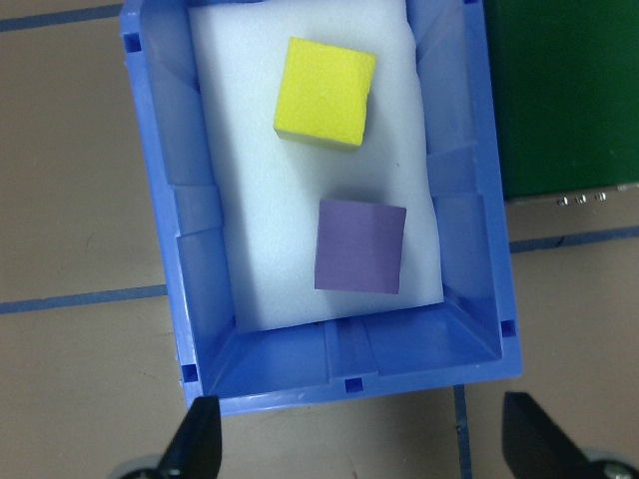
**Question:** From this vantage point, how far off is the point at x=426, y=134? Answer in millimetres. Digits only.
**Answer:** 365

**Question:** Where along the depth axis is the point at x=420, y=275, counting from the camera? Answer in millimetres. Digits only.
**Answer:** 377

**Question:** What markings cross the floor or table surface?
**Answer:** Lines

**Question:** How much distance separates the camera from the yellow block seen at x=324, y=90? Answer in millimetres. Digits only.
**Answer:** 306

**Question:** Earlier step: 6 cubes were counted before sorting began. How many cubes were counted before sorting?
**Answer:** 6 cubes

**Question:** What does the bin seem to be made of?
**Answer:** Plastic

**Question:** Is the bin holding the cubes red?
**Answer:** No, it's blue.

